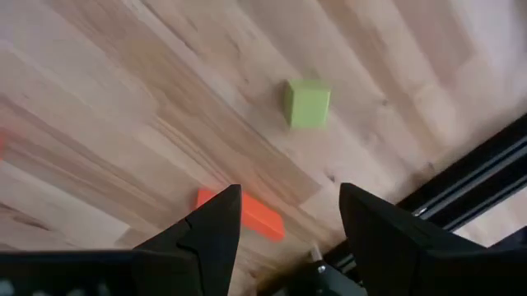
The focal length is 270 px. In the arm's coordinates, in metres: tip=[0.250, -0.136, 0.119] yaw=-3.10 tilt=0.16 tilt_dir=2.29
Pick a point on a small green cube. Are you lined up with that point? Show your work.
Small green cube: pixel (308, 103)
Going straight down, the gripper lands at: (266, 98)
Gap right in the image ≈ 0.028 m
Gap up in the image ≈ 0.005 m
Image right, in the arm's axes = (cos(yaw), sin(yaw)) = (cos(-3.10), sin(-3.10)) = (-0.999, -0.042)
Image up, in the arm's axes = (-sin(yaw), cos(yaw)) = (0.042, -0.999)
Move = gap right × image right + gap up × image up = 0.028 × (-0.999, -0.042) + 0.005 × (0.042, -0.999) = (-0.028, -0.006) m
New position = tip + move = (0.250, -0.136) + (-0.028, -0.006) = (0.222, -0.142) m
Length of the move = √((-0.028)² + (-0.006)²) = 0.029 m
Lined up (within 0.02 m)? 0.029 ≥ 0.02, so no
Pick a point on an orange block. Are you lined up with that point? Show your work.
Orange block: pixel (251, 215)
Going straight down, the gripper lands at: (266, 98)
Gap right in the image ≈ -0.016 m
Gap up in the image ≈ -0.104 m
Image right, in the arm's axes = (cos(yaw), sin(yaw)) = (cos(-3.10), sin(-3.10)) = (-0.999, -0.042)
Image up, in the arm's axes = (-sin(yaw), cos(yaw)) = (0.042, -0.999)
Move = gap right × image right + gap up × image up = -0.016 × (-0.999, -0.042) + (-0.104) × (0.042, -0.999) = (0.012, 0.105) m
New position = tip + move = (0.250, -0.136) + (0.012, 0.105) = (0.262, -0.031) m
Length of the move = √(0.012² + 0.105²) = 0.106 m
Lined up (within 0.02 m)? 0.106 ≥ 0.02, so no
